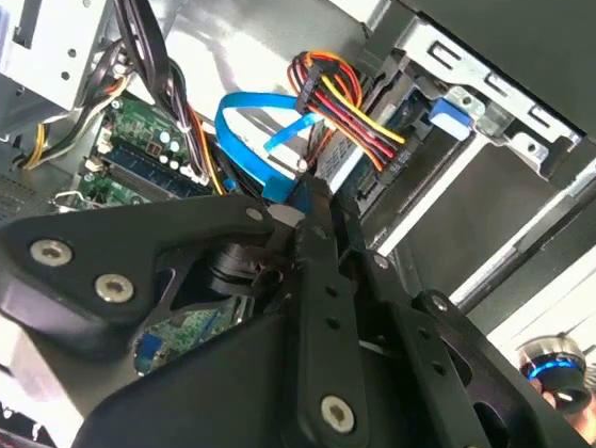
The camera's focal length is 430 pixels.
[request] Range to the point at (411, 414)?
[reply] About 0.076 metres.
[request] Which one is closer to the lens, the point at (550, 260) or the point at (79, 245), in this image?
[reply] The point at (79, 245).
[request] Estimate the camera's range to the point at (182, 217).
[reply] About 0.095 metres.
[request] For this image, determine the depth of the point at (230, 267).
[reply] About 0.110 metres.
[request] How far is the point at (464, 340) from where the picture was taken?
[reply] About 0.107 metres.
